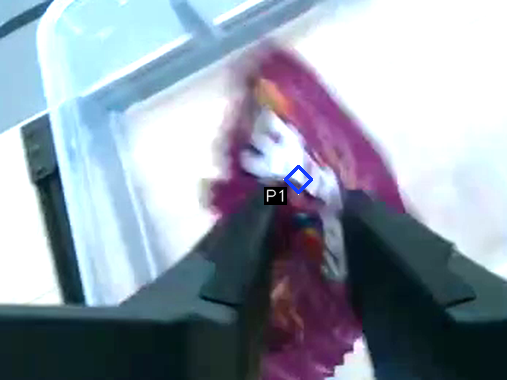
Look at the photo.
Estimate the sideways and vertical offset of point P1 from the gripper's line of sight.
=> left: 0.004 meters, up: 0.010 meters
